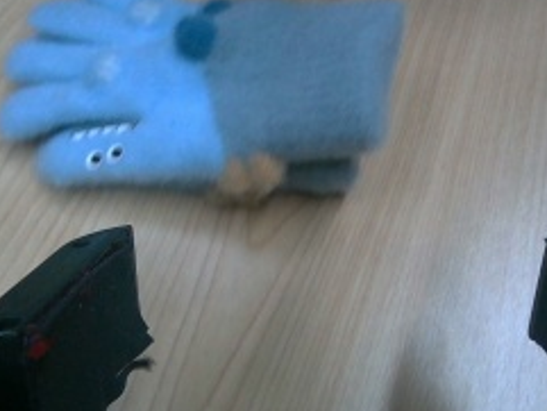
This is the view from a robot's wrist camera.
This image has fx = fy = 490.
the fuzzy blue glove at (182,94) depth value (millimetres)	151
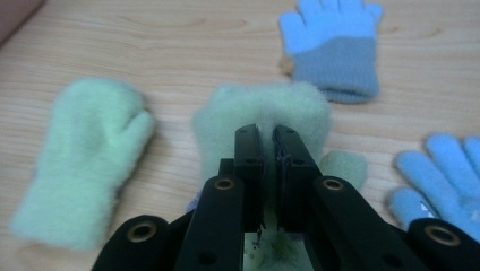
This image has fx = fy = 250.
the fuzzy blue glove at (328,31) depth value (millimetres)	203
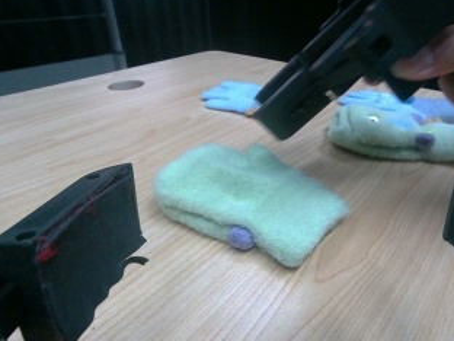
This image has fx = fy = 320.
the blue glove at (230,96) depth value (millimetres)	380
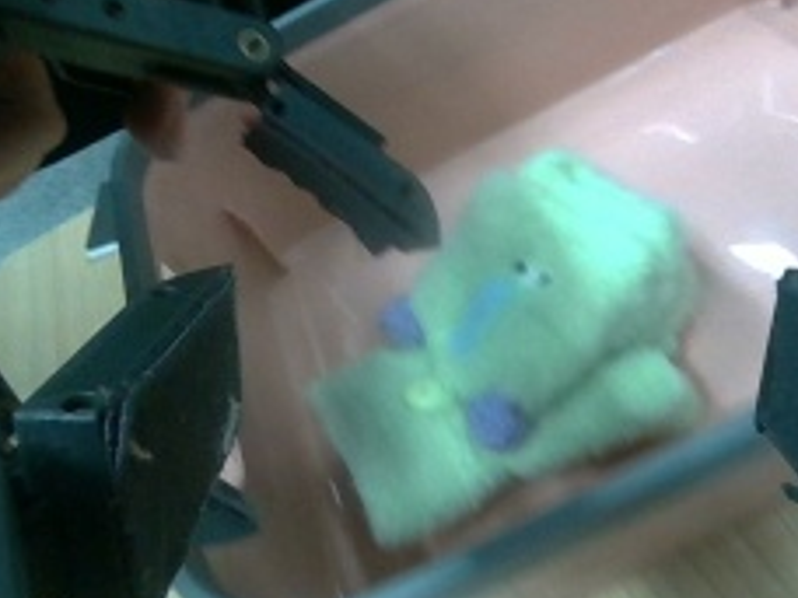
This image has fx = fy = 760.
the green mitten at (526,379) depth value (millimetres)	199
